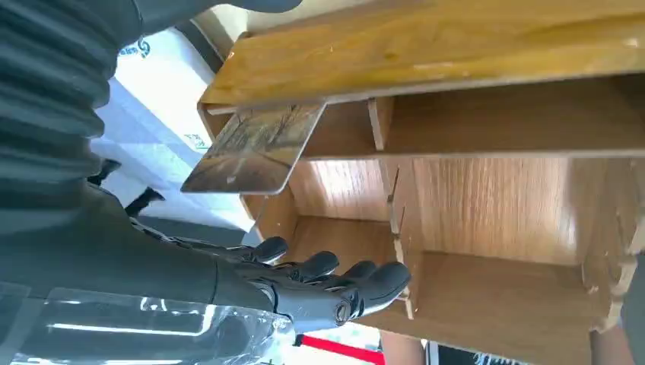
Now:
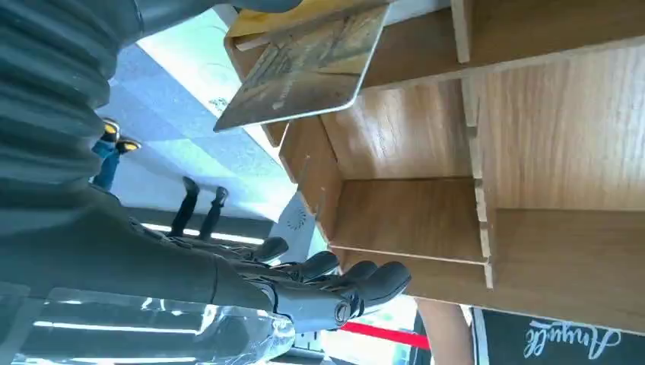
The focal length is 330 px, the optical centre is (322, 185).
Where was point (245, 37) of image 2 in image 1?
[214, 104]
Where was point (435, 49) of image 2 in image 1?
[363, 133]
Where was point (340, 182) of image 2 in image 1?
[295, 218]
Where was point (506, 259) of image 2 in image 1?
[428, 295]
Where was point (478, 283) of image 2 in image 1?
[401, 314]
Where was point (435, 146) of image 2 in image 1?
[374, 196]
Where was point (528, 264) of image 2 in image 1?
[443, 300]
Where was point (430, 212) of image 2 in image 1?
[367, 251]
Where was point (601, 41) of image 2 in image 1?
[467, 151]
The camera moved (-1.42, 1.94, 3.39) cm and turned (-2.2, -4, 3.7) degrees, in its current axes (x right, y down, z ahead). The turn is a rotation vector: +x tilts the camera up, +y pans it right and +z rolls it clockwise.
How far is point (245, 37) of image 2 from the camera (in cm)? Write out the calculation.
In image 1: (214, 104)
Lens distortion: small
Corrected for the turn = (214, 104) rotated by (2.2, 4, -3.7) degrees = (233, 99)
Shift in y = 99 − 37 = 62 px
Pixels from centre = 99 − 185 = -86 px
Depth = (focal length × move down − pixels from centre × move ahead) / shift = (330 × 1.94 − (-86) × 3.39) / 62 = (640.2 − (-291.54)) / 62 = 931.74 / 62 = 15.0 cm
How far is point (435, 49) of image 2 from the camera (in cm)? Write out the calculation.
In image 1: (363, 133)
Lens distortion: small
Corrected for the turn = (363, 133) rotated by (2.2, 4, -3.7) degrees = (383, 116)
Shift in y = 116 − 49 = 67 px
Pixels from centre = 116 − 185 = -69 px
Depth = (focal length × move down − pixels from centre × move ahead) / shift = (330 × 1.94 − (-69) × 3.39) / 67 = (640.2 − (-233.91)) / 67 = 874.11 / 67 = 13.0 cm
